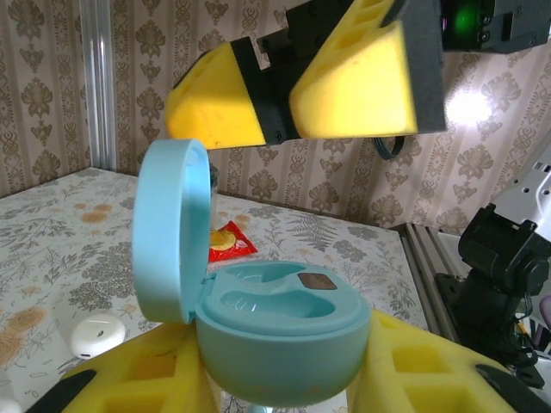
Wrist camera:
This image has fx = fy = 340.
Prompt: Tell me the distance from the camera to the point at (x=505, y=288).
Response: The point at (x=505, y=288) sits about 38.6 centimeters away.

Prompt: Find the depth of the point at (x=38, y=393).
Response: 27.6 centimeters or so.

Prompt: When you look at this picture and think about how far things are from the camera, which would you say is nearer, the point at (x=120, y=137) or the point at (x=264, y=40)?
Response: The point at (x=264, y=40) is in front.

